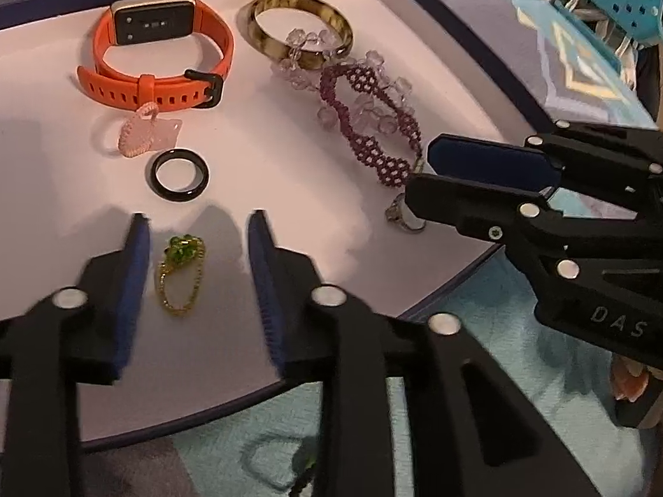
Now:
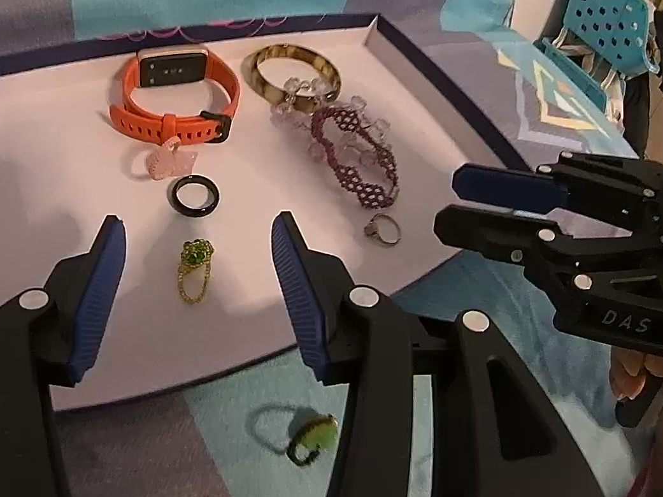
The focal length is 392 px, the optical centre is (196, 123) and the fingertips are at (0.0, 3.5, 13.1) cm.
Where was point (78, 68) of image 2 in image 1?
[45, 26]
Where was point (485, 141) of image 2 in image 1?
[516, 106]
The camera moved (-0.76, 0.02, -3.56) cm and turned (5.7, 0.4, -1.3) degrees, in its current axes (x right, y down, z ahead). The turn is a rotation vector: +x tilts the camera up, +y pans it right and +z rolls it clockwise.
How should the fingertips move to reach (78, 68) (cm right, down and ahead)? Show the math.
In image 1: (45, 26)
Lens distortion: too large to triangulate
Depth ≈ 22.3 cm
Right of the camera ≈ -7.0 cm
Down from the camera ≈ -3.3 cm
From the fingertips = (right, down, depth) − fingertips = (-7.0, -3.3, 22.3) − (0.0, 3.5, 13.1) = (-7.0, -6.8, 9.2) cm
Between the fingers? no
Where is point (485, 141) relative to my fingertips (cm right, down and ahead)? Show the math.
In image 1: (516, 106)
Lens distortion: too large to triangulate
Depth ≈ 20.5 cm
Right of the camera ≈ 18.9 cm
Down from the camera ≈ 1.2 cm
From the fingertips = (right, down, depth) − fingertips = (18.9, 1.2, 20.5) − (0.0, 3.5, 13.1) = (18.9, -2.3, 7.4) cm
Between the fingers? no
